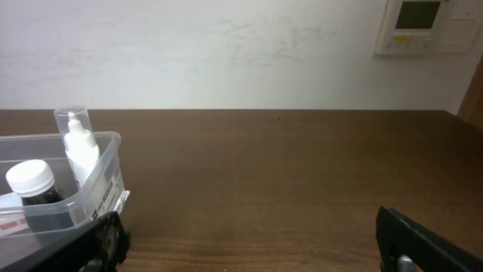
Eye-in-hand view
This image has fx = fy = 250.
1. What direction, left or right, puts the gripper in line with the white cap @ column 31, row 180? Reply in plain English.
The white cap @ column 31, row 180? left.
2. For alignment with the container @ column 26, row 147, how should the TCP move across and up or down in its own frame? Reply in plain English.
To line the gripper up with the container @ column 26, row 147 in its own frame, it should move 267 mm left and 69 mm down.
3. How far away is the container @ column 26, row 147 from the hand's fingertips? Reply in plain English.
My estimate: 338 mm.
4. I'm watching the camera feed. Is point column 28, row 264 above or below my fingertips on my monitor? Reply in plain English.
In the picture, point column 28, row 264 is below the fingertips.
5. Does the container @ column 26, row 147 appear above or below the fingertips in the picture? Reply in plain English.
In the picture, the container @ column 26, row 147 is above the fingertips.
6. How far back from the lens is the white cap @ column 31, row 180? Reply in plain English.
It's roughly 213 mm from the lens.
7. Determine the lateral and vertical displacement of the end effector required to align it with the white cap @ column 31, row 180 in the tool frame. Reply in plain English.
It's 183 mm left and 54 mm down in the gripper's frame.
